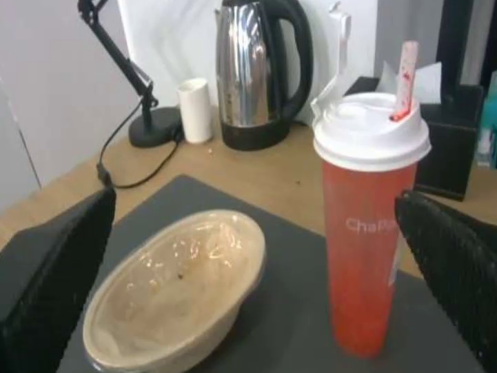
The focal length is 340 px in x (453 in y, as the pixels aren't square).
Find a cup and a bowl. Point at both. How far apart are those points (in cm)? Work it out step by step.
Cup: pixel (367, 255), depth ≈ 29.1 cm
Bowl: pixel (177, 289), depth ≈ 41.6 cm
Offset across the image ≈ 19.0 cm
Depth offset = 41.6 − 29.1 = 12.5 cm
Distance = √(offset across the image² + depth offset²) = √(19.0² + 12.5²) = 22.7 cm
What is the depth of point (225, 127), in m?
0.72
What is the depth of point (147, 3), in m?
1.00
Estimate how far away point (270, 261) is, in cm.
46.5
